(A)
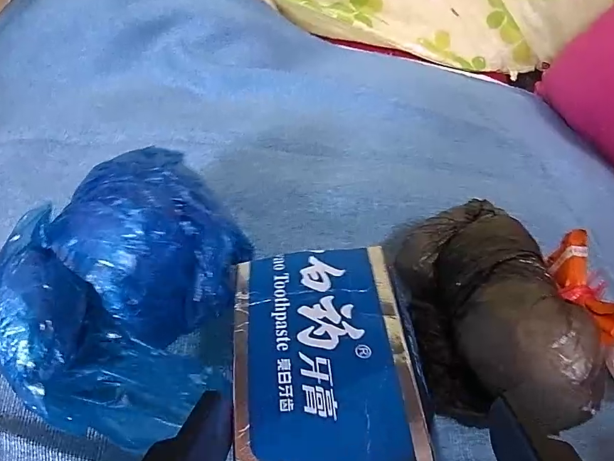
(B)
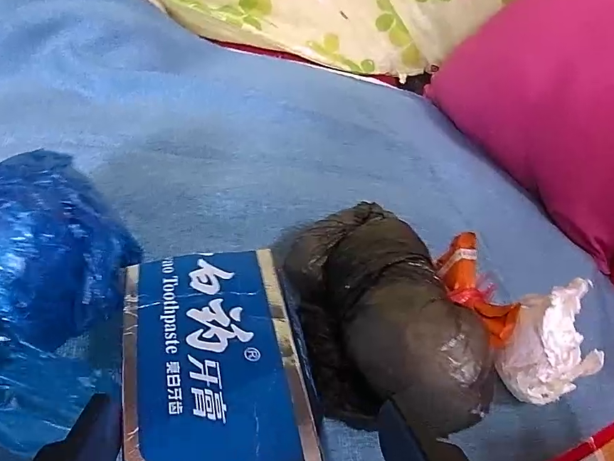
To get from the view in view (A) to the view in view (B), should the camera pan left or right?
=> right
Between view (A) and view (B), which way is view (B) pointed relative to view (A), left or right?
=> right
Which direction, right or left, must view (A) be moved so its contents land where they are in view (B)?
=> left
